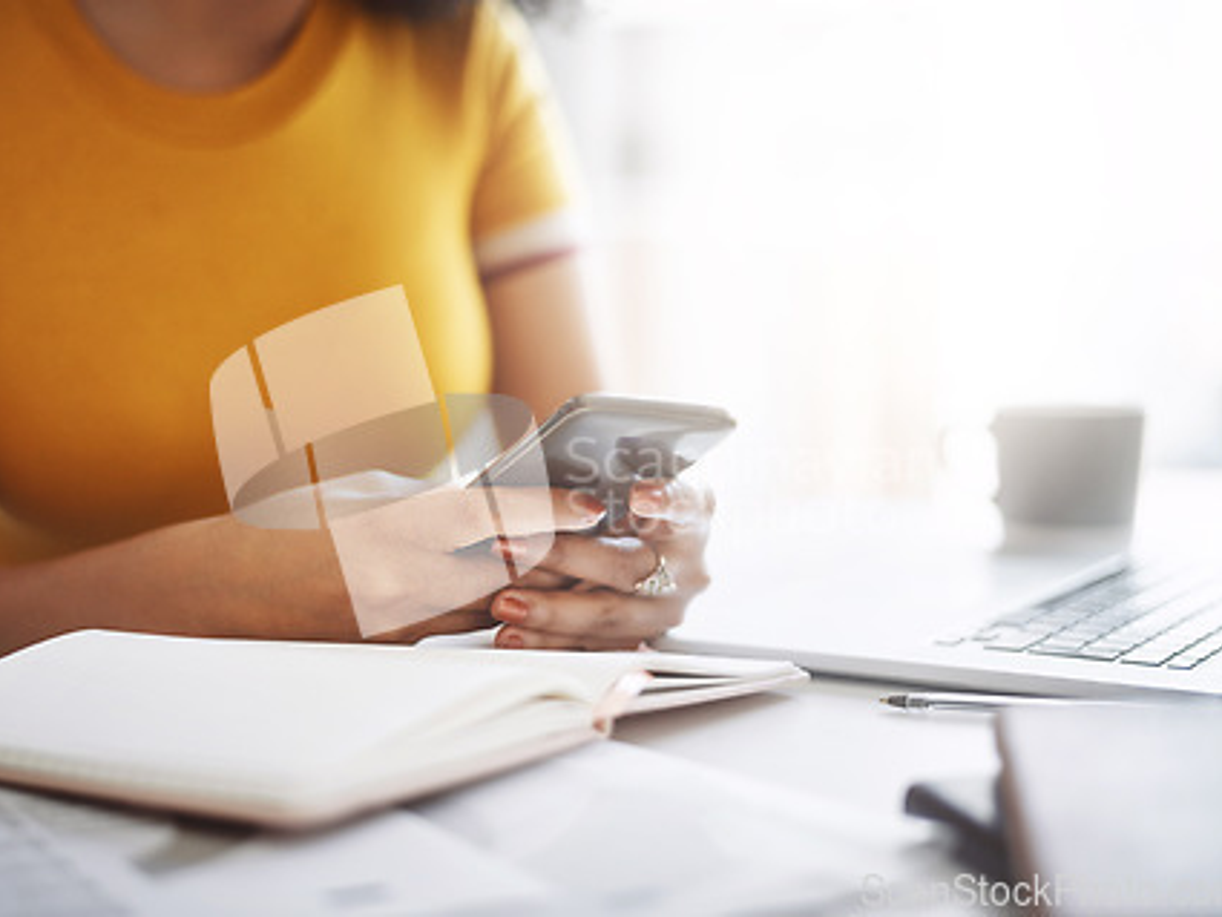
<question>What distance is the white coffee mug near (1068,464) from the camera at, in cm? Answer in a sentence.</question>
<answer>In this image, the depth of the white coffee mug near (1068,464) is roughly 91 cm.</answer>
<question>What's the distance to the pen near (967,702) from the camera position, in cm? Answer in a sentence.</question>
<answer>The pen near (967,702) appears at a camera distance of 59 cm.</answer>
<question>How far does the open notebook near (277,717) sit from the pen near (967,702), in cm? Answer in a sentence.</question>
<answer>The distance separating the pen near (967,702) and the open notebook near (277,717) is roughly 23 cm.</answer>
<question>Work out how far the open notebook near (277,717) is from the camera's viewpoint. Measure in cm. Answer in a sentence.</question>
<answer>The depth of the open notebook near (277,717) is 52 cm.</answer>
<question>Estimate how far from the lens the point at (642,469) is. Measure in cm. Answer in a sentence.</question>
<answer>The range from the camera to the point at (642,469) is 68 cm.</answer>
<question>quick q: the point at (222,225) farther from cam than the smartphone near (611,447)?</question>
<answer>Yes.</answer>
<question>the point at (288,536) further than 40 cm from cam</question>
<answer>Yes.</answer>
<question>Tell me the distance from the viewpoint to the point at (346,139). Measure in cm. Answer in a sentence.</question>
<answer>The z-distance from the camera to the point at (346,139) is 92 cm.</answer>
